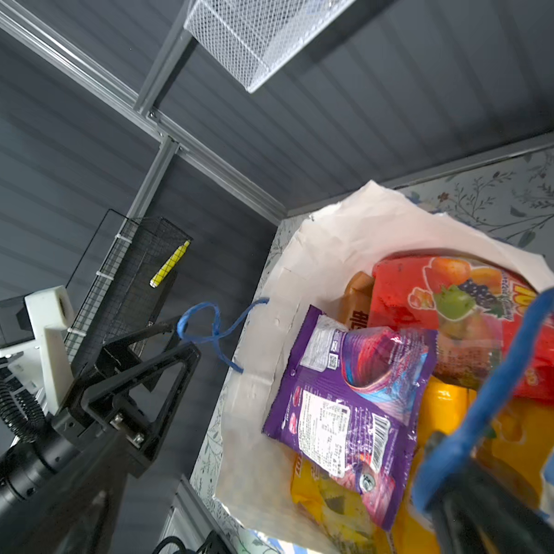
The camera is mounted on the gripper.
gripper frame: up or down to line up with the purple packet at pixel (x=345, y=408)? down
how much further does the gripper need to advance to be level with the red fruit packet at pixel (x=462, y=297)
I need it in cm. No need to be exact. 17
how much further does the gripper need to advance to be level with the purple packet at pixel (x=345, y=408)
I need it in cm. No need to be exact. 11
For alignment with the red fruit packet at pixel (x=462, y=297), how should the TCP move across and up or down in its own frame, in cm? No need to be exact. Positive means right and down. (16, 5)
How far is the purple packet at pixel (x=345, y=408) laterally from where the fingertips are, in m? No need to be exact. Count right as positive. 0.06
